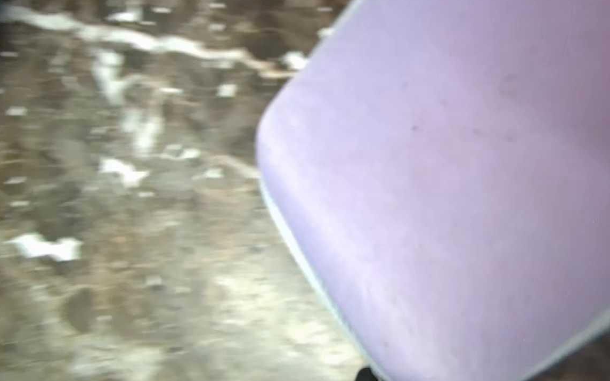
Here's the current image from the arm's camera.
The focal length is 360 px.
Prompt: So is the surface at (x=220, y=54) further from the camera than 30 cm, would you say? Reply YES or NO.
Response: NO.

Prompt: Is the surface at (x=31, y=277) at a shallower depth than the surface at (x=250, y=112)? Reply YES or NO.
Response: NO.

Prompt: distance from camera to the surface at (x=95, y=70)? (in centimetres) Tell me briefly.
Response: The depth at the surface at (x=95, y=70) is 15.9 cm.

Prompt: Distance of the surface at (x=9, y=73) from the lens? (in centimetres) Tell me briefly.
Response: The surface at (x=9, y=73) sits 17.8 cm from the camera.

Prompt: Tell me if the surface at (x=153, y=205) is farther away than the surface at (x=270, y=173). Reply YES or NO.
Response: YES.

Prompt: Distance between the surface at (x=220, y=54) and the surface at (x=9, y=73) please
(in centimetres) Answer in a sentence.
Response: The vector from the surface at (x=220, y=54) to the surface at (x=9, y=73) has a length of 10.2 cm.

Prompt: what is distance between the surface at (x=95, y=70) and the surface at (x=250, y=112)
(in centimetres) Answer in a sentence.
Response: The 3D distance between the surface at (x=95, y=70) and the surface at (x=250, y=112) comes to 7.1 cm.

